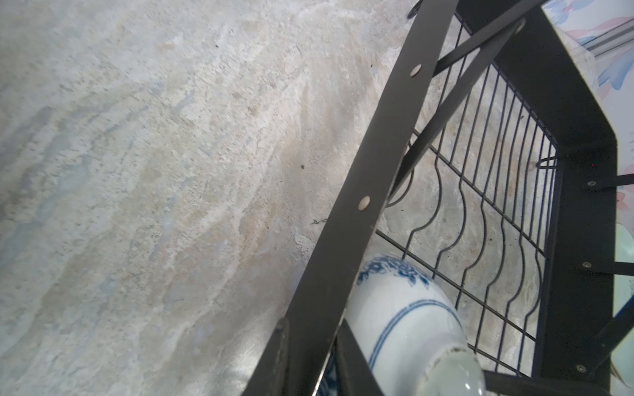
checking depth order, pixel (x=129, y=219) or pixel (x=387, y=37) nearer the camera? Pixel (x=129, y=219)
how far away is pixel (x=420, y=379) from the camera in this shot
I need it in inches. Roughly 3.4 in
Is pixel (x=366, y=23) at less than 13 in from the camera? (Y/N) Y
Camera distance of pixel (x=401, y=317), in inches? Roughly 3.9 in
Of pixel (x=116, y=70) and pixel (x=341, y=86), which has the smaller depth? Pixel (x=116, y=70)
